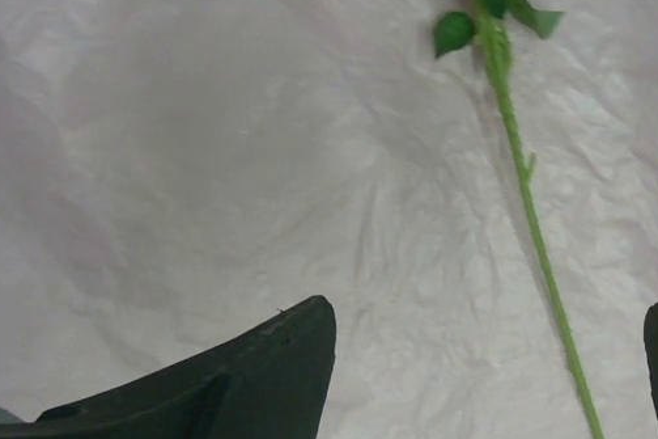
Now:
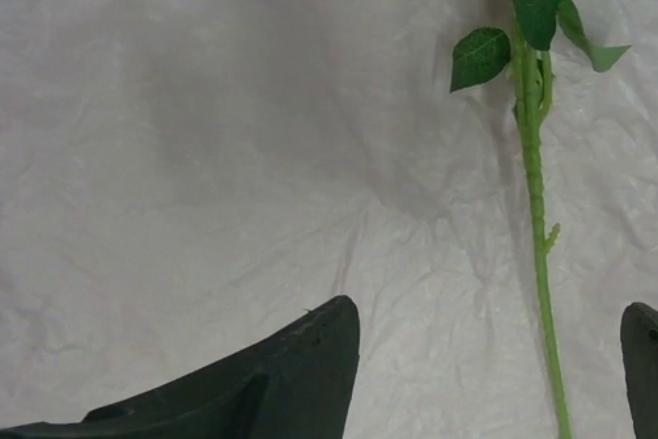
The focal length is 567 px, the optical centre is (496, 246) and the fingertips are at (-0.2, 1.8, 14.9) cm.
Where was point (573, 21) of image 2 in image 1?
[519, 0]
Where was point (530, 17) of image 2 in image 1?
out of view
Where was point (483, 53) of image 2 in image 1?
[455, 29]
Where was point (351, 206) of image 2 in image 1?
[369, 159]
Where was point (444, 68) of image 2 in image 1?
[426, 47]
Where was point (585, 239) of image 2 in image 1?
[558, 177]
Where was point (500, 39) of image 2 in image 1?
[467, 20]
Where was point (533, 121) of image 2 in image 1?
[501, 76]
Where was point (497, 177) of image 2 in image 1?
[480, 131]
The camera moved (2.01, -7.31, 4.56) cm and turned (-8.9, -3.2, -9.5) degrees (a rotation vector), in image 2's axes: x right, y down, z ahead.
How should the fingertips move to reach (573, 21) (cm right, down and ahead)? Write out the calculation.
In image 1: (519, 0)
Lens distortion: small
Without the rotation = (519, 0) rotated by (8.9, 3.2, 9.5) degrees = (606, -104)
Shift in y = -104 - 21 = -125 px
Pixels from centre = -104 - 246 = -350 px
Depth = (focal length * move down - pixels from centre * move ahead) / shift = (567 * (-7.31) - (-350) * 4.56) / (-125) = (-4144.77 - (-1596)) / (-125) = -2548.77 / (-125) = 20.4 cm
Right of the camera = (x - centre x) * depth / focal length = (573 - 496) * 20.4 / 567 = 2.8 cm
Down from the camera = (y - centre y) * depth / focal length = (21 - 246) * 20.4 / 567 = -8.1 cm
From the fingertips = (right, down, depth) - fingertips = (2.8, -8.1, 20.4) - (-0.2, 1.8, 14.9) = (3.0, -9.9, 5.5) cm
Between the fingers? no
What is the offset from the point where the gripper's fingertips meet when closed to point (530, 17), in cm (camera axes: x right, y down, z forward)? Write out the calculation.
In image 1: out of view, so can't triangulate
Estimated depth ≈ 18.4 cm
Right of the camera = (x - centre x) * depth / focal length = (530 - 496) * 18.4 / 567 = 1.1 cm
Down from the camera = (y - centre y) * depth / focal length = (17 - 246) * 18.4 / 567 = -7.4 cm
From the fingertips = (right, down, depth) - fingertips = (1.1, -7.4, 18.4) - (-0.2, 1.8, 14.9) = (1.3, -9.2, 3.5) cm
Between the fingers? no
